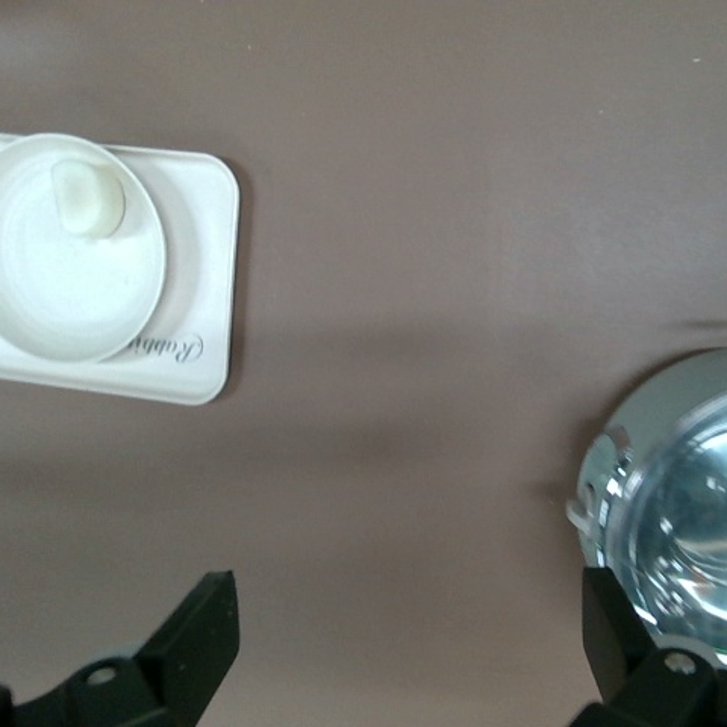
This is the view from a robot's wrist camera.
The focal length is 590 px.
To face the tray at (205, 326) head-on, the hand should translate two hundred four millimetres to the left and fifty-three millimetres up.
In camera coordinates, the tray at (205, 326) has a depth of five hundred twenty-four millimetres.
